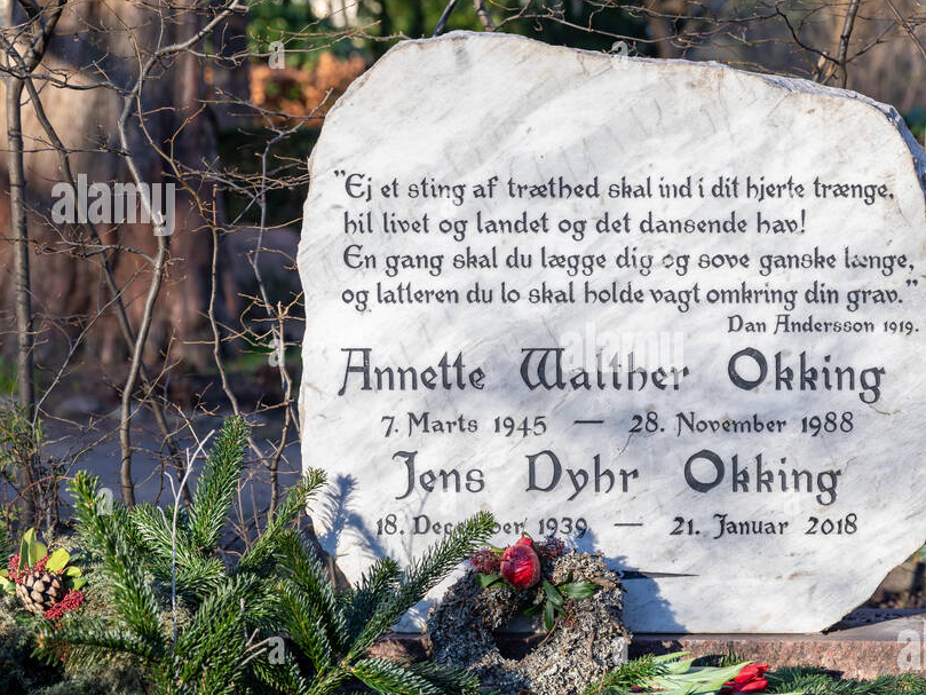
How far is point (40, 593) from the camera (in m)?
4.086
